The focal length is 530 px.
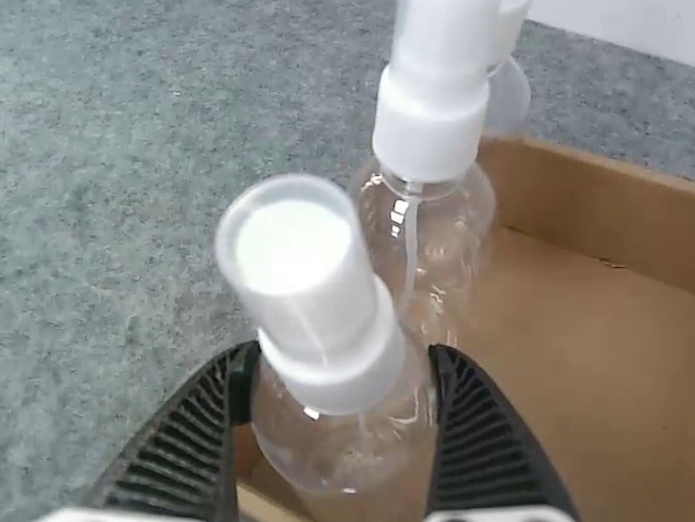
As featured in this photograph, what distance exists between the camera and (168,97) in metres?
0.346

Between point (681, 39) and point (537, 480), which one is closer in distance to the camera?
point (537, 480)

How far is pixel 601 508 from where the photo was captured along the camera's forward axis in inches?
8.51

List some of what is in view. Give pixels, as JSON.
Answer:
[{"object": "clear bottle", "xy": [330, 435]}]

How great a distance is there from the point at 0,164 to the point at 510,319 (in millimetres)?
309

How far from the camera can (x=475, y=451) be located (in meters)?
0.091

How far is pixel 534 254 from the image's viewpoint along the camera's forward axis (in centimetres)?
27.6

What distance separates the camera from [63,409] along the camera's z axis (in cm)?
23.7

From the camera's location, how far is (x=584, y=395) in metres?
0.239

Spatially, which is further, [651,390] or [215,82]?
[215,82]

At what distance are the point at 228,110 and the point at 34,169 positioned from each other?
4.80 inches

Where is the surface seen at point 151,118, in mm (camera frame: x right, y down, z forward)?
(-125, -91, 337)

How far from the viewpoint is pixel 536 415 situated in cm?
23.6

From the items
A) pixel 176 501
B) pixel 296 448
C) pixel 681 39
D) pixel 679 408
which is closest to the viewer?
pixel 176 501

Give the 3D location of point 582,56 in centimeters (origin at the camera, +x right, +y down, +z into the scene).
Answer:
(15.1, -13.1, 34.3)

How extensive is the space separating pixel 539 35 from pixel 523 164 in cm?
15.4

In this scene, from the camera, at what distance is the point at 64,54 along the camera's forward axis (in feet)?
1.223

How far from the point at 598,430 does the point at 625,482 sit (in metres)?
0.022
